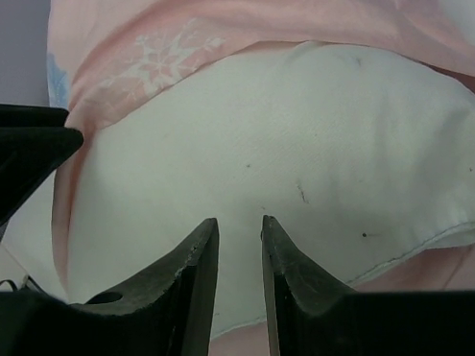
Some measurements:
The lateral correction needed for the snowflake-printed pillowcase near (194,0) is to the left.
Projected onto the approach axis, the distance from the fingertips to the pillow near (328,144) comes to 1.2 in.
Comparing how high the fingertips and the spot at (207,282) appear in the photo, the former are higher.
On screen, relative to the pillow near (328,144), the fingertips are lower.
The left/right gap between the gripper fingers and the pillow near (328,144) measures 1.4 in right.
